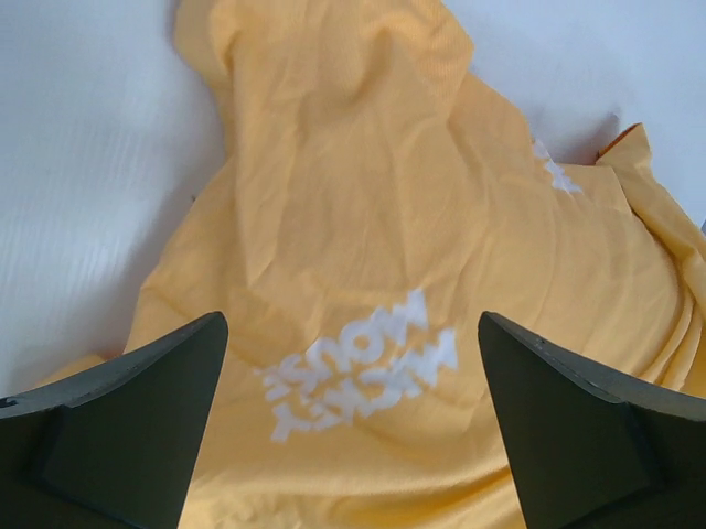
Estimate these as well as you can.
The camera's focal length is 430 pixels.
Next, the distance between the pillowcase @ (364,276) and the spot at pixel (406,272). [inches]
0.9 inches
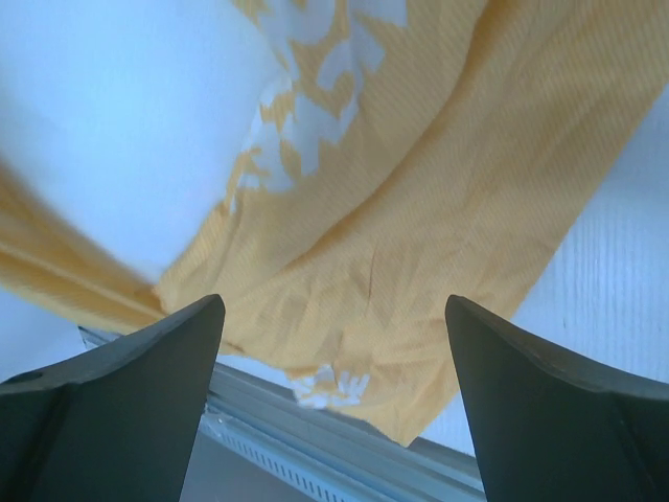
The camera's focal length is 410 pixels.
Next, the distance between the pillowcase @ (439,188) and the spot at pixel (374,272). [inches]
2.8 inches
